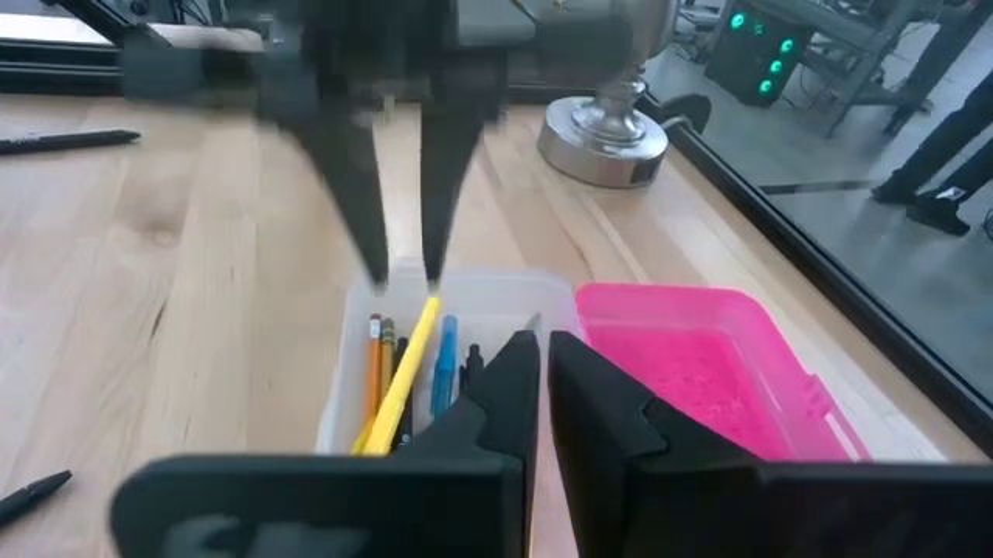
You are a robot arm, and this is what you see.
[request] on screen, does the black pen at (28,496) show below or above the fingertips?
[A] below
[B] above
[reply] A
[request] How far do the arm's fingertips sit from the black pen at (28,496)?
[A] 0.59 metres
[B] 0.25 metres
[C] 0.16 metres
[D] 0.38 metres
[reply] B
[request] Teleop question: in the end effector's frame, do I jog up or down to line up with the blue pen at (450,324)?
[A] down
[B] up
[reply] A
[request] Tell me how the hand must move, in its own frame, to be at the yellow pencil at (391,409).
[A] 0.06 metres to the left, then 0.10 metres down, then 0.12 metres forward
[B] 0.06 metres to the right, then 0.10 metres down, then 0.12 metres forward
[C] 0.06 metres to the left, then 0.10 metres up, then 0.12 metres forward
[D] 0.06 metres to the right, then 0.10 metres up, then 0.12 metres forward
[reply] A
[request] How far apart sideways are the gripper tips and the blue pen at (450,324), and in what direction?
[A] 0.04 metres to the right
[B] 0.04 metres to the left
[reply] B
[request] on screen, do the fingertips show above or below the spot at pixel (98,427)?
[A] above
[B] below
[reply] A
